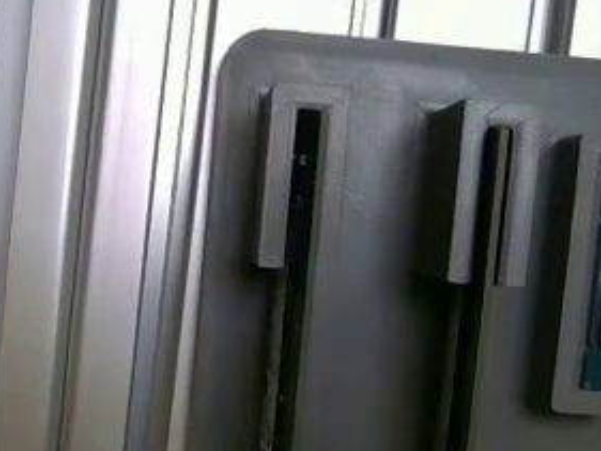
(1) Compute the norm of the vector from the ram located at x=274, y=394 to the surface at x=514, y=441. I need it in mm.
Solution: About 55 millimeters
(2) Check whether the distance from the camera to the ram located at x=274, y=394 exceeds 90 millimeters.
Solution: Yes
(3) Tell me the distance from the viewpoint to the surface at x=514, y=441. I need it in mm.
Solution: About 189 millimeters
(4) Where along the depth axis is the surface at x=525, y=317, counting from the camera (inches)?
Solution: About 7.5 inches
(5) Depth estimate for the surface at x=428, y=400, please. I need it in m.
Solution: About 0.187 meters
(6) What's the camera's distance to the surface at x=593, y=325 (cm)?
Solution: About 18.1 centimeters
